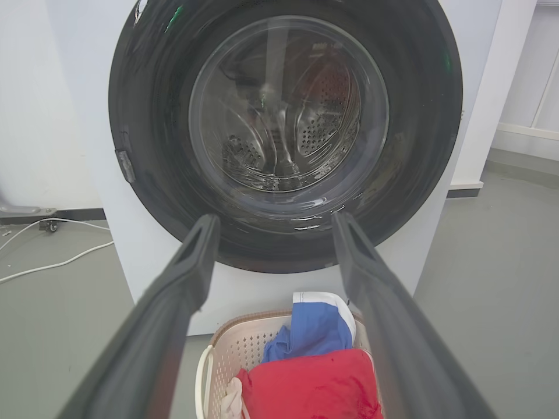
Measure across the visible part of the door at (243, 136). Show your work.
True size ≈ 48.6 cm
Edges: (112, 136), (455, 136)
Apparent size = 455 - 112 = 343 px
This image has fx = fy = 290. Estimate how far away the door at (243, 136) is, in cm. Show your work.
Distance from the camera = focal length × true size / apparent size = 290 × 48.6 / 343 = 41.1 cm
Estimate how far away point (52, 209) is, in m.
1.04
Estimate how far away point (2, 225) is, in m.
1.03
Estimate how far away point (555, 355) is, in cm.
61.2
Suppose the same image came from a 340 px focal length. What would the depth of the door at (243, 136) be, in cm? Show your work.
Distance from the camera = focal length × true size / apparent size = 340 × 48.6 / 343 = 48.2 cm
